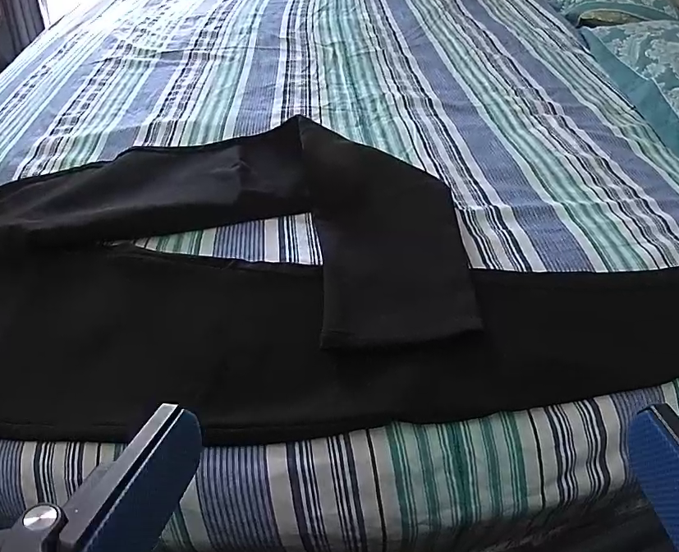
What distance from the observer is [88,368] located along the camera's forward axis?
1.295ft

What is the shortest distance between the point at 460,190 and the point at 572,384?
29.8cm

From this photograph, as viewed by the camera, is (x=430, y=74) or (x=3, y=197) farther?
(x=430, y=74)

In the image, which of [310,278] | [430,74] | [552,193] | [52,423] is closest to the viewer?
[52,423]

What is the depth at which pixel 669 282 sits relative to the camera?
43.8 centimetres

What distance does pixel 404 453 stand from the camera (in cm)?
34.8

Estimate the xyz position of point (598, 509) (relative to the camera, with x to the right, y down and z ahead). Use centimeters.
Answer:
(21.7, 20.6, 36.2)

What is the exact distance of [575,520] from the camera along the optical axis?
368 mm

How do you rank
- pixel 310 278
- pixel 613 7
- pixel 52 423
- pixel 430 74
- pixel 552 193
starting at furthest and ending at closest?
pixel 613 7 → pixel 430 74 → pixel 552 193 → pixel 310 278 → pixel 52 423

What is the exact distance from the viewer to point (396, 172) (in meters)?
0.569

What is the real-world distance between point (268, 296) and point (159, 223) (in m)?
0.173

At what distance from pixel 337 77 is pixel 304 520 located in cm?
74.0

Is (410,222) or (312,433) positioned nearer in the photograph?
(312,433)

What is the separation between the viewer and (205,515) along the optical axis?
330 mm

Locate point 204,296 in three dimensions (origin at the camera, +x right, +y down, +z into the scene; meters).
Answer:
(-0.124, 0.019, 0.456)

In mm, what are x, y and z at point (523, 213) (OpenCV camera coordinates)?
(212, -73, 556)

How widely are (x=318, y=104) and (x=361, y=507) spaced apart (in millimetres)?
616

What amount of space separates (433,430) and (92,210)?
17.53 inches

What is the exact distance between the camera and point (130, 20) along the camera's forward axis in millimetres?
1179

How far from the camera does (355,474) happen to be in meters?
0.340

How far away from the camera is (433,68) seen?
0.881 metres

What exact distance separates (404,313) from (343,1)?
1116 mm
